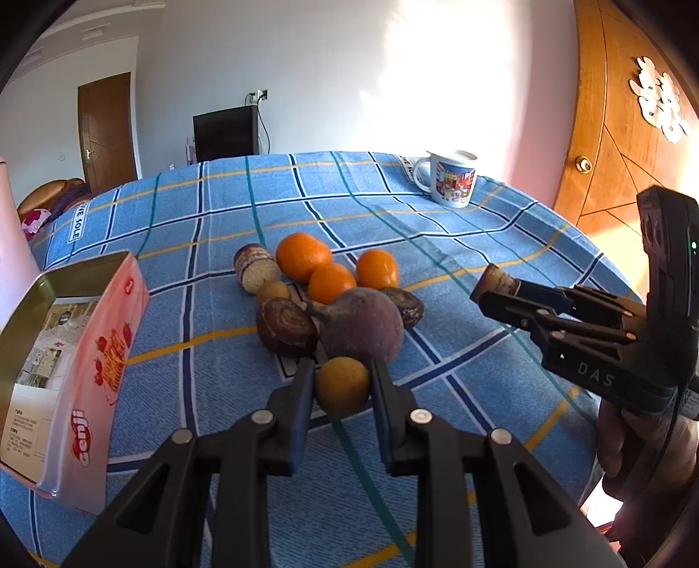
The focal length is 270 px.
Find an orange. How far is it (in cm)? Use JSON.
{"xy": [302, 253], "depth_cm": 20.2}
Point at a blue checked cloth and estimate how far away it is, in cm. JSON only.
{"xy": [200, 367], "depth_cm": 14.6}
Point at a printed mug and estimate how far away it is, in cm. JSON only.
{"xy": [452, 172], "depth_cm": 38.2}
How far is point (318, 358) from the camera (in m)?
0.163
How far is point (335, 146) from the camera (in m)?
1.251
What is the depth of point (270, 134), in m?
1.424
